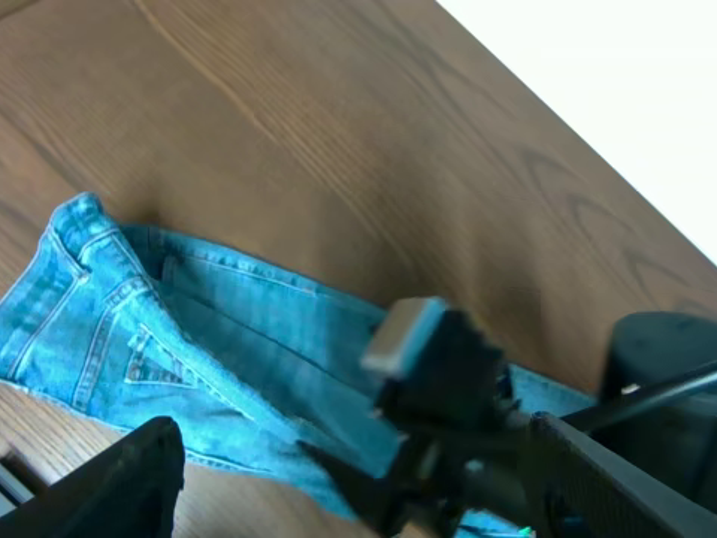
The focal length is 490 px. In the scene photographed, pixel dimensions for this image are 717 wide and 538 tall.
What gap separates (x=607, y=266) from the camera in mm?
643

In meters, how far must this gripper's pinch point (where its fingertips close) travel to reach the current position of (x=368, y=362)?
0.130

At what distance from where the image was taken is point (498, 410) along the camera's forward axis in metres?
0.253

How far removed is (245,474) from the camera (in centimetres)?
44.0

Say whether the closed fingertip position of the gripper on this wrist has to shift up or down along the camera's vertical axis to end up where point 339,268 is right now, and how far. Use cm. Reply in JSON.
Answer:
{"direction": "up", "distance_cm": 3.5}

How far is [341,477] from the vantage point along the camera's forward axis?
0.850ft

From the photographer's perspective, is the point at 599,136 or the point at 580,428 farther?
the point at 599,136

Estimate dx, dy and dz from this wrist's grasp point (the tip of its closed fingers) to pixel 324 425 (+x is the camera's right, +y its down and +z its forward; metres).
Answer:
(-0.031, 0.119, 0.378)

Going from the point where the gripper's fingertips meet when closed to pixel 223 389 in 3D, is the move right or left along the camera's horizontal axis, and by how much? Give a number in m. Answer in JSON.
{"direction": "left", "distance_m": 0.099}

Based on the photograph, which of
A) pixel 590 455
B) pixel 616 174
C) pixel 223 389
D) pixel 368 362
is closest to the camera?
pixel 590 455

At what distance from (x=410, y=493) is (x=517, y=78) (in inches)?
25.05

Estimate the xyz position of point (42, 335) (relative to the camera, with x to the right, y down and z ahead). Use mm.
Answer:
(-255, 54, 385)

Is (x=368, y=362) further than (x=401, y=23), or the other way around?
(x=401, y=23)

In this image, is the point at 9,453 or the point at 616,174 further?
the point at 616,174

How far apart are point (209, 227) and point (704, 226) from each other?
25.91 inches

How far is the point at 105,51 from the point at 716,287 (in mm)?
848

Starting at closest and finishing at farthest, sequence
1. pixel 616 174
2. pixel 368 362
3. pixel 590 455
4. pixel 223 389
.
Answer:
pixel 590 455
pixel 368 362
pixel 223 389
pixel 616 174

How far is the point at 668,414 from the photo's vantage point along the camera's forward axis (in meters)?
0.173

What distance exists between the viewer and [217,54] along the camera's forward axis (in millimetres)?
569

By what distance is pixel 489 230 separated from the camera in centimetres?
60.5

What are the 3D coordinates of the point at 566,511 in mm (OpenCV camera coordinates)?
(35, 41, 82)

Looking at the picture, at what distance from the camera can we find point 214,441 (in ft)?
1.377

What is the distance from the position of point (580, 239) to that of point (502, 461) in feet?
1.590

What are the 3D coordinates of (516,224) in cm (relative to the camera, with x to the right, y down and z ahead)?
(20.0, -5.6, 62.0)

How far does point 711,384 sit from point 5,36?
660 mm

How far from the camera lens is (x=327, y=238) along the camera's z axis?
539 millimetres

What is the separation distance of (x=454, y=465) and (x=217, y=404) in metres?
0.247
